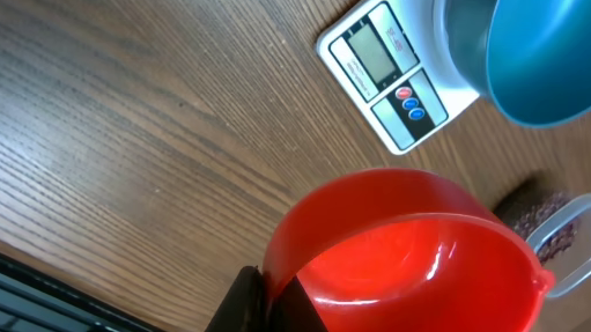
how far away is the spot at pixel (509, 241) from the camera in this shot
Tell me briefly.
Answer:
I'd estimate 9.2 centimetres.
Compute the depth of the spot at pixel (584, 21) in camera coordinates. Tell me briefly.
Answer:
31.4 centimetres or so.
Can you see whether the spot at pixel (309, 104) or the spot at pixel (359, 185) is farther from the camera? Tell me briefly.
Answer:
Looks like the spot at pixel (309, 104).
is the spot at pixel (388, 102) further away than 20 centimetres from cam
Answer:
yes
